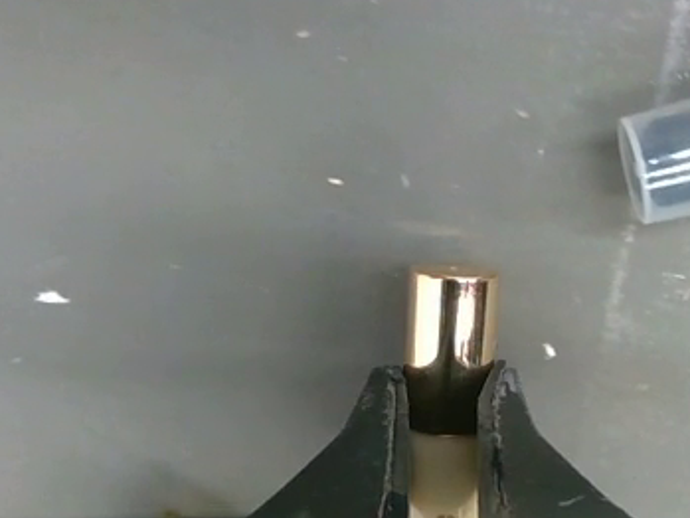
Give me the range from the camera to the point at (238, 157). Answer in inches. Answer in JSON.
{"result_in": 6.4}

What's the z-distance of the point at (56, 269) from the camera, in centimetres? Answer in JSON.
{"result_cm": 17.4}

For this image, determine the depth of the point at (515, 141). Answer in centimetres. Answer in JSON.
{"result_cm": 14.9}

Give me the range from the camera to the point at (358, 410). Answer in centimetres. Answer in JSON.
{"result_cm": 11.9}

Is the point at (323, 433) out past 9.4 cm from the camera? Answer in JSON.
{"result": true}

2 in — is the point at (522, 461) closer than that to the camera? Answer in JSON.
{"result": false}

